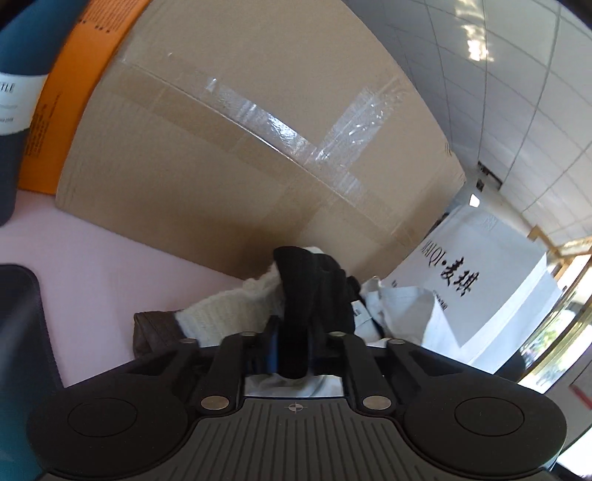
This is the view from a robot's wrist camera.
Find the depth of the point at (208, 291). It's about 24.3 cm away.
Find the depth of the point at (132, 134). It's about 17.0 cm away.
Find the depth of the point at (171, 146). It's about 18.9 cm away.
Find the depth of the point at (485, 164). It's about 356.9 cm away.
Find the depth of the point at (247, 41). It's about 15.5 cm away.
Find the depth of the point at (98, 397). It's about 5.1 cm away.
